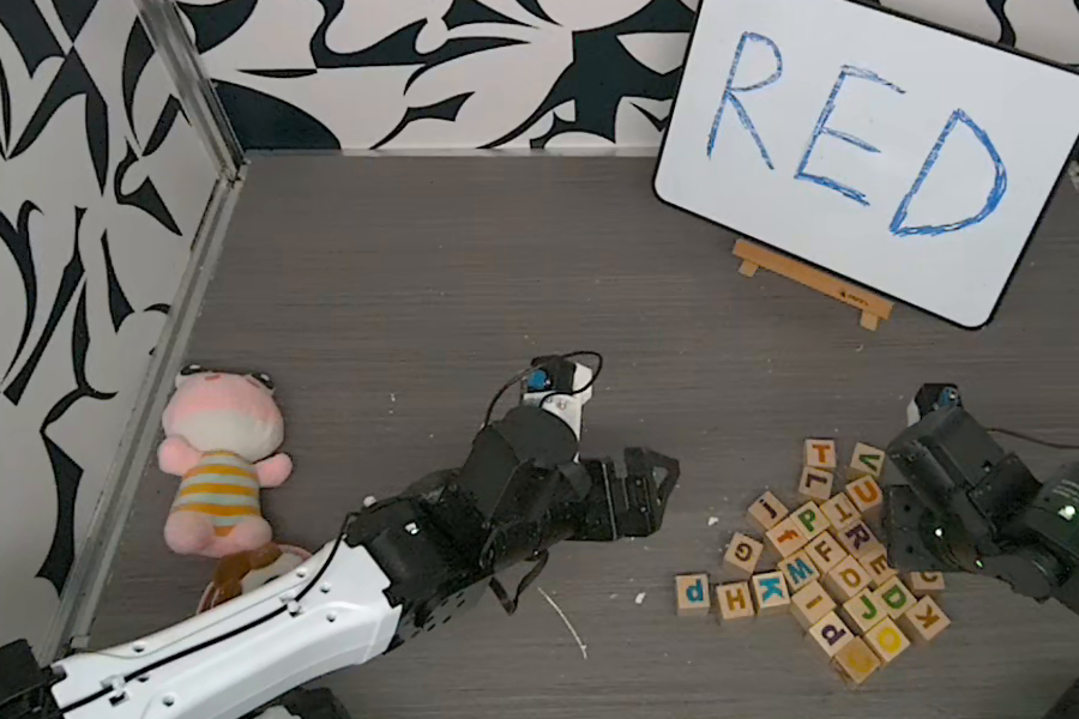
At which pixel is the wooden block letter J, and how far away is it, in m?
(867, 609), 0.831 m
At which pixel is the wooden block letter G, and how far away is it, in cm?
(741, 555), 85.9 cm
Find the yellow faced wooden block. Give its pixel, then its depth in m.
(854, 662), 0.803 m
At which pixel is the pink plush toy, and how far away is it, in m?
(225, 429), 0.893 m
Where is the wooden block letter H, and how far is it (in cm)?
(734, 598), 83.4 cm
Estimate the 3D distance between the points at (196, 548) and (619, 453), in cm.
40.9
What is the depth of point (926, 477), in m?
0.632
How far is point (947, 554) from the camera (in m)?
0.675
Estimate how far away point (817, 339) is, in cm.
104.5
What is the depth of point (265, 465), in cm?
92.1
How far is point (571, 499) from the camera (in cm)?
69.9
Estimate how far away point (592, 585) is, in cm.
87.2
